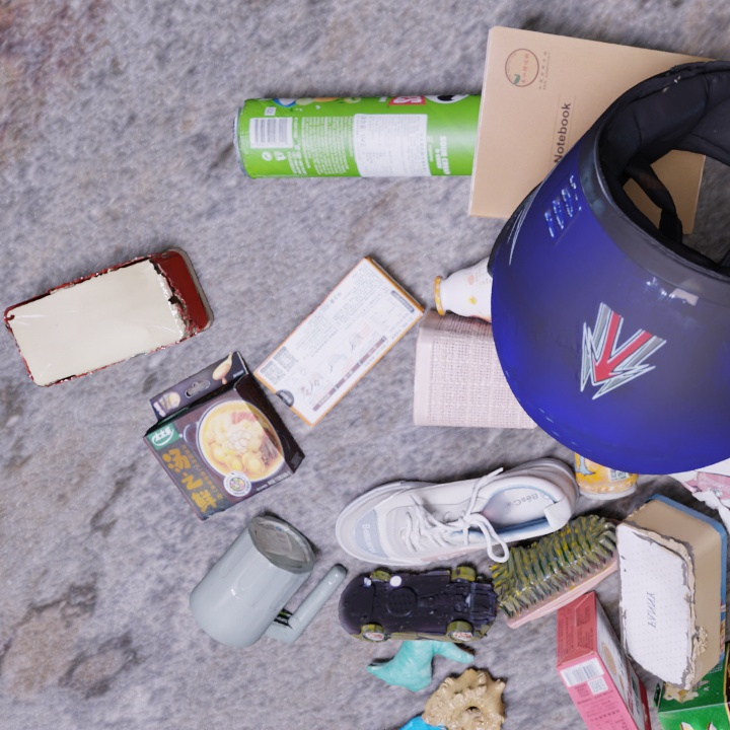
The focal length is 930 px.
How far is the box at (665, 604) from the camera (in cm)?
84.6
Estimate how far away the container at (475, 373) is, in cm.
83.2
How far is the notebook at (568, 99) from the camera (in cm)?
76.2
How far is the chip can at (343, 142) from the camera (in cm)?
79.2
